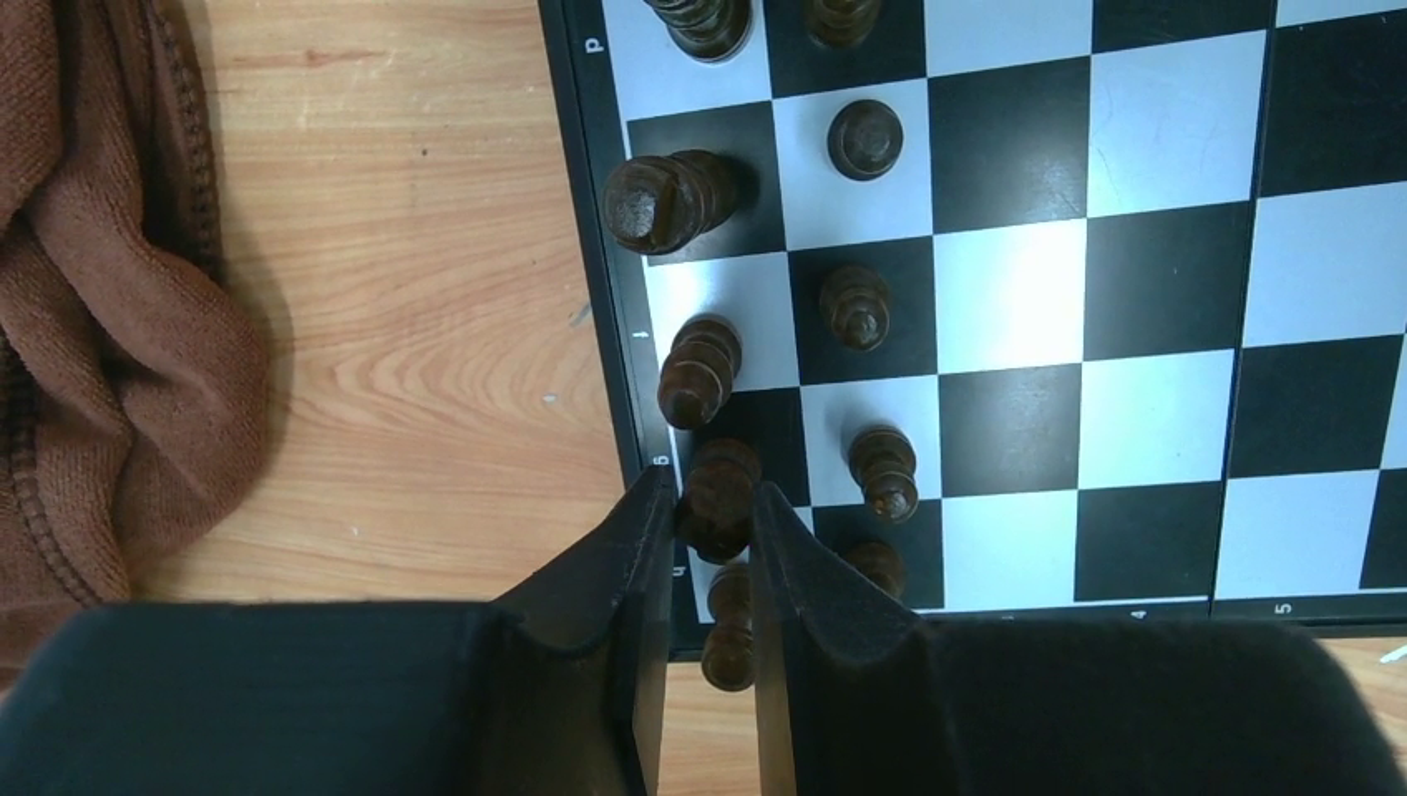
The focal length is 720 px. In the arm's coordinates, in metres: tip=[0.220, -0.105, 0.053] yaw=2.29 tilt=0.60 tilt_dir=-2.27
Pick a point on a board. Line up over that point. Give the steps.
Board: pixel (1125, 231)
Going straight down, the gripper lands at: (716, 480)
Error right in the picture ≈ 0.084 m
Error up in the picture ≈ 0.054 m
Picture right, in the arm's axes = (cos(yaw), sin(yaw)) = (cos(2.29), sin(2.29)) = (-0.659, 0.752)
Picture up, in the arm's axes = (-sin(yaw), cos(yaw)) = (-0.752, -0.659)
Move = error right * picture right + error up * picture up = 0.084 * (-0.659, 0.752) + 0.054 * (-0.752, -0.659) = (-0.096, 0.028) m
Goal = tip + move = (0.220, -0.105) + (-0.096, 0.028) = (0.124, -0.077) m
Distance to move = sqrt((-0.096)^2 + 0.028^2) = 0.100 m
Already lined up (within 0.02 m)? 0.100 >= 0.02, so no
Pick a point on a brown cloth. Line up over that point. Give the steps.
Brown cloth: pixel (133, 364)
Going straight down, the gripper lands at: (716, 480)
Error right in the picture ≈ -0.158 m
Error up in the picture ≈ 0.015 m
Picture right, in the arm's axes = (cos(yaw), sin(yaw)) = (cos(2.29), sin(2.29)) = (-0.659, 0.752)
Picture up, in the arm's axes = (-sin(yaw), cos(yaw)) = (-0.752, -0.659)
Move = error right * picture right + error up * picture up = -0.158 * (-0.659, 0.752) + 0.015 * (-0.752, -0.659) = (0.093, -0.129) m
Goal = tip + move = (0.220, -0.105) + (0.093, -0.129) = (0.313, -0.234) m
Distance to move = sqrt(0.093^2 + (-0.129)^2) = 0.159 m
Already lined up (within 0.02 m)? 0.159 >= 0.02, so no
